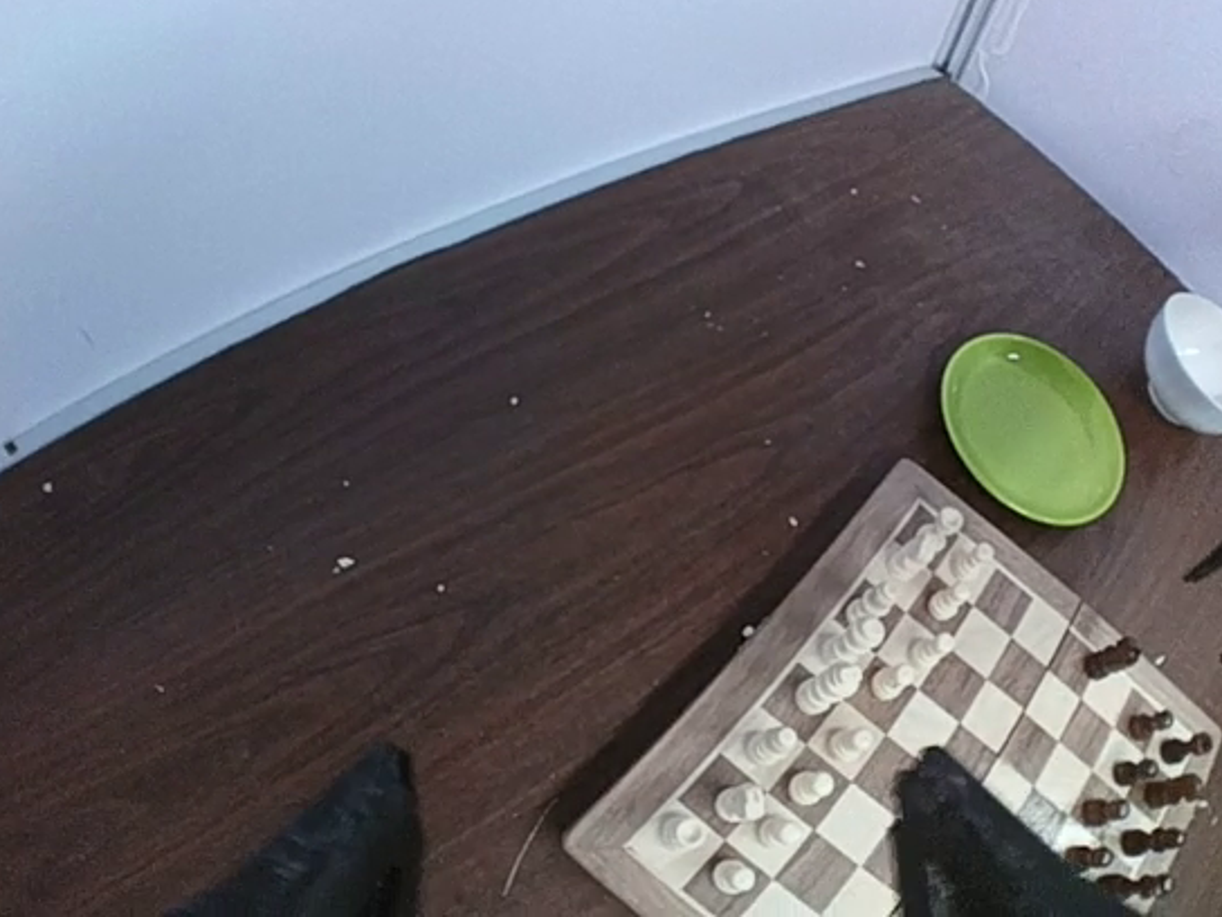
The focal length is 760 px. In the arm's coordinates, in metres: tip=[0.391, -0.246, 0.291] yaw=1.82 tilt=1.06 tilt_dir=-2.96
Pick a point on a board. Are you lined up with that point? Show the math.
Board: pixel (1014, 704)
Where the gripper would land if lowered vertically: (587, 848)
Gap right in the picture ≈ 0.225 m
Gap up in the picture ≈ 0.065 m
Picture right, in the arm's axes = (cos(yaw), sin(yaw)) = (cos(1.82), sin(1.82)) = (-0.247, 0.969)
Picture up, in the arm's axes = (-sin(yaw), cos(yaw)) = (-0.969, -0.247)
Move = gap right × picture right + gap up × picture up = 0.225 × (-0.247, 0.969) + 0.065 × (-0.969, -0.247) = (-0.119, 0.202) m
Target = tip + move = (0.391, -0.246) + (-0.119, 0.202) = (0.272, -0.044) m
Length of the move = √((-0.119)² + 0.202²) = 0.234 m
Lined up (within 0.02 m)? 0.234 ≥ 0.02, so no
